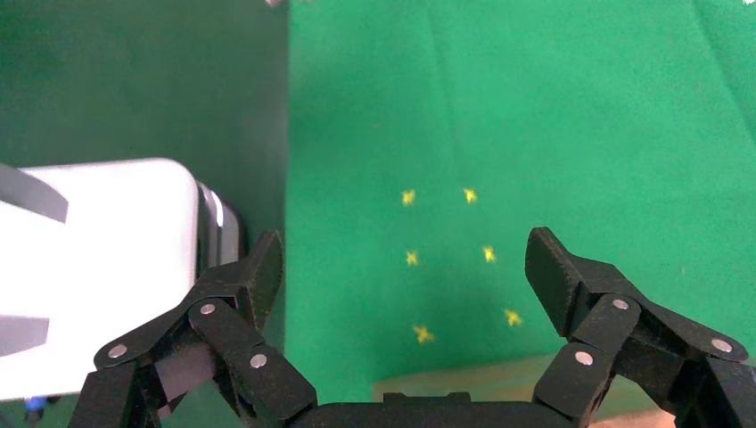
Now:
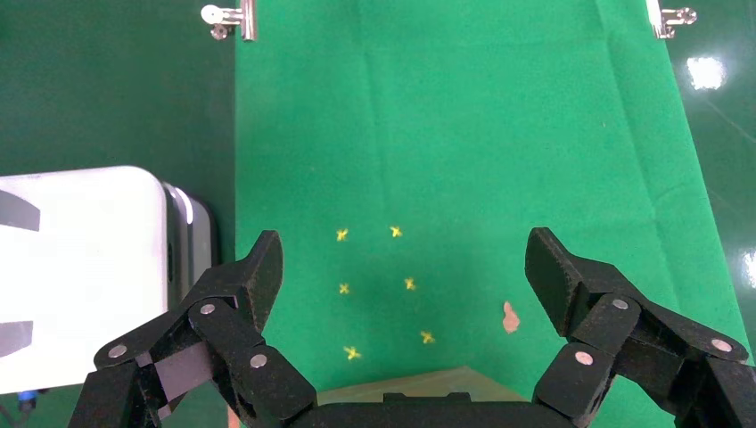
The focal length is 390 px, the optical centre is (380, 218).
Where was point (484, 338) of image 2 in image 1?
out of view
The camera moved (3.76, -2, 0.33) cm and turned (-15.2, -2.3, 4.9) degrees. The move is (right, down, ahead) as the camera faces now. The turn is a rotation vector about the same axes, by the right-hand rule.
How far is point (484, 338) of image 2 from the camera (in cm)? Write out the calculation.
Match in image 1: out of view, so can't triangulate
Depth: about 42.4 cm
